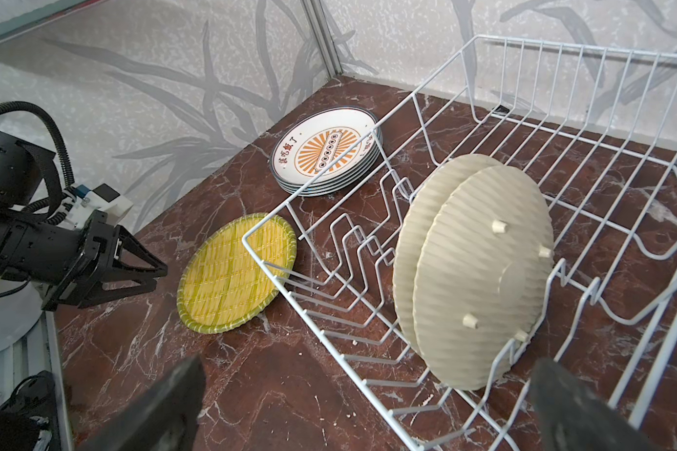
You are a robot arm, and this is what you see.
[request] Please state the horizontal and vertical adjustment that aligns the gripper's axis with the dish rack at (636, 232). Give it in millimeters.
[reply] To line the gripper up with the dish rack at (636, 232) in its own frame, it should move 296 mm right and 116 mm down.
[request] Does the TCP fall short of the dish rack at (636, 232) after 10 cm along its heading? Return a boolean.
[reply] True
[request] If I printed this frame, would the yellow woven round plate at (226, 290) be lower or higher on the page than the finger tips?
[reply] The yellow woven round plate at (226, 290) is higher in the frame.
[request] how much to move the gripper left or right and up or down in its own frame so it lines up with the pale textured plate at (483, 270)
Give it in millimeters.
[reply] It's 89 mm right and 77 mm down in the gripper's frame.
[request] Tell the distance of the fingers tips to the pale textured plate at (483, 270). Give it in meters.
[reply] Something like 0.178 m.
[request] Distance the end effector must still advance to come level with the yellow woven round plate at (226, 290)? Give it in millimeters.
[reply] That'd be 284 mm.
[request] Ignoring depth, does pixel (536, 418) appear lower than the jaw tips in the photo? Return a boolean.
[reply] True.
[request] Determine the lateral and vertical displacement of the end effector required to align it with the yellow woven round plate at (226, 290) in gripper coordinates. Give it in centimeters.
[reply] Shift 19.4 cm left and 23.9 cm down.
